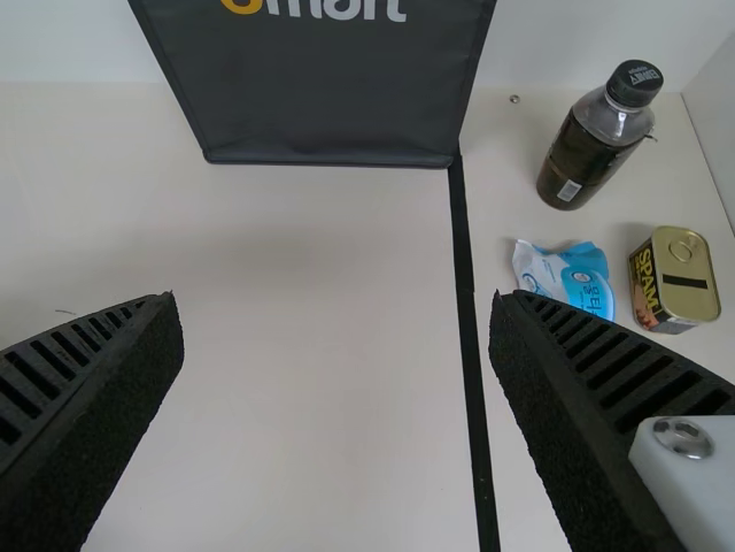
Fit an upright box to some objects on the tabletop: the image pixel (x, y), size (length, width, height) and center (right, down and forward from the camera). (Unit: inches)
- dark plastic bottle: [598, 133], [2.6, 1.9, 6.6], [8.7, -4.9, 17.5] in
- spam can: [672, 276], [4.1, 2.4, 1.9], [11.9, 0.3, 17.7] in

